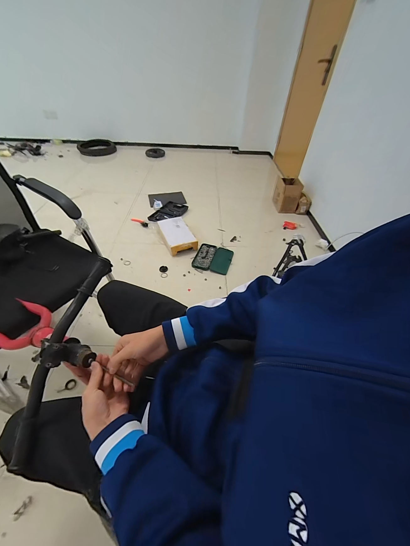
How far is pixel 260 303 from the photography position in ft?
1.041

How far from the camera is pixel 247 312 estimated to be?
40.8 cm

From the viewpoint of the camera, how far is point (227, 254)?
5.010 feet

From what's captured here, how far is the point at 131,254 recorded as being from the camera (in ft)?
5.027

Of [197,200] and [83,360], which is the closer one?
[83,360]

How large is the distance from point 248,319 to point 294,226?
1604 mm

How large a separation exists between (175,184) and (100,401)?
2.226m

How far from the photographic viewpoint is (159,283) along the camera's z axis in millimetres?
1359

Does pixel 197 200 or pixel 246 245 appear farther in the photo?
pixel 197 200

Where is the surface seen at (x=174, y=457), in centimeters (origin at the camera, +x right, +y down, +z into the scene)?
(-4.2, 25.1, 29.5)

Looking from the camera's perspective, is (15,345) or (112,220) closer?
(15,345)

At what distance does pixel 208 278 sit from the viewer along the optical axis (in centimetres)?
138.2

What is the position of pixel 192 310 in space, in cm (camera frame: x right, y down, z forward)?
(-2.5, 7.5, 44.1)

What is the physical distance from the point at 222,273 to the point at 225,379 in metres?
1.085

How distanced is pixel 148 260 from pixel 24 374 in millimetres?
860

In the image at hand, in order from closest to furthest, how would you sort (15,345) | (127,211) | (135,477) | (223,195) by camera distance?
(135,477)
(15,345)
(127,211)
(223,195)

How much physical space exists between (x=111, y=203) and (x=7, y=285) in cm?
142.9

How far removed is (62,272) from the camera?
2.429ft

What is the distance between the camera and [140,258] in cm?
151.8

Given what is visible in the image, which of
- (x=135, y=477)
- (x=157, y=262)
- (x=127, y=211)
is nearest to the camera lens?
(x=135, y=477)

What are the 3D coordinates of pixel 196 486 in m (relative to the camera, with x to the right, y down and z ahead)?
(-0.010, 0.265, 0.269)

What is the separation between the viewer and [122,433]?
0.333m

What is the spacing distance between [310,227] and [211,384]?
174.7 cm
